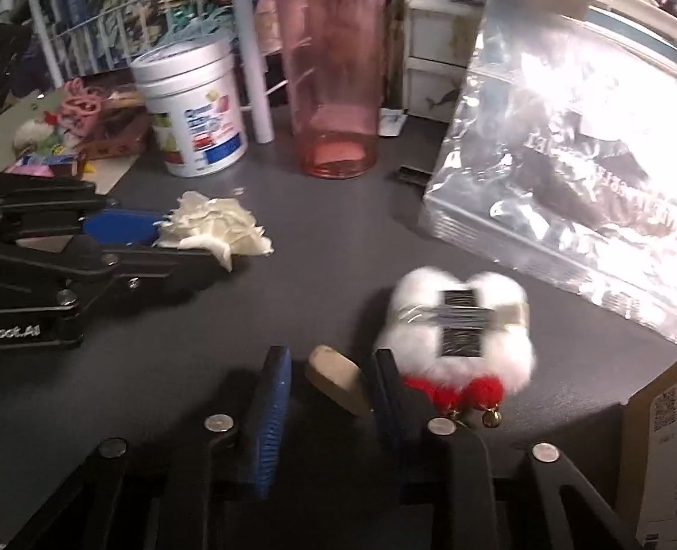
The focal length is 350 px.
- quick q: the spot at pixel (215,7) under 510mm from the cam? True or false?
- true
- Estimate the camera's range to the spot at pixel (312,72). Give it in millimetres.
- 173mm
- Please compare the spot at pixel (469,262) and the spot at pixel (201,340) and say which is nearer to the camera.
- the spot at pixel (201,340)
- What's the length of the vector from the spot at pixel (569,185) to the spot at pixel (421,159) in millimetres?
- 109mm
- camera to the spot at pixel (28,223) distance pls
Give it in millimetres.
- 115mm
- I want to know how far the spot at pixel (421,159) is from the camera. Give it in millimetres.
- 241mm
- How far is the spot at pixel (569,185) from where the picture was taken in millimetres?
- 165mm
